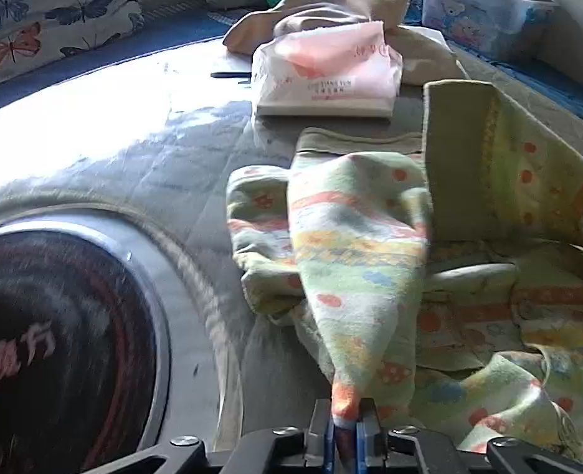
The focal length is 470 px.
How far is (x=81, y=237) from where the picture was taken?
292 mm

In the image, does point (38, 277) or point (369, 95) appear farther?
point (369, 95)

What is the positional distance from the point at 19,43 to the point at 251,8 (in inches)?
34.90

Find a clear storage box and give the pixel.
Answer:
(484, 10)

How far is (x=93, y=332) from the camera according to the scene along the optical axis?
0.238m

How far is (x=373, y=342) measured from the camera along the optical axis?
15.4 centimetres

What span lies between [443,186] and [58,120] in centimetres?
35.9

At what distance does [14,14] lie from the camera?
4.205 feet

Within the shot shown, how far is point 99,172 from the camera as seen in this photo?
1.110 ft

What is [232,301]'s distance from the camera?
250 mm

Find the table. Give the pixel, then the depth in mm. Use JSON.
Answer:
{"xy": [123, 161], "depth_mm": 350}

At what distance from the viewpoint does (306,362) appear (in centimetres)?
22.4

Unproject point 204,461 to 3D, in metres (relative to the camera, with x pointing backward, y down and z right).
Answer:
(-0.089, 0.047, -0.020)

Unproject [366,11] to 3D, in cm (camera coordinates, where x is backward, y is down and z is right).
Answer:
(-49.0, -26.5, 7.9)

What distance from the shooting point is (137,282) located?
0.866 ft

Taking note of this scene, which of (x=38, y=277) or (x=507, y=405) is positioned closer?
(x=507, y=405)

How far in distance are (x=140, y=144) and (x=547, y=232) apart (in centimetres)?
31.0

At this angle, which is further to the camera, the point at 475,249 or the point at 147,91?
the point at 147,91

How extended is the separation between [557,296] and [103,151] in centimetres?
35.1
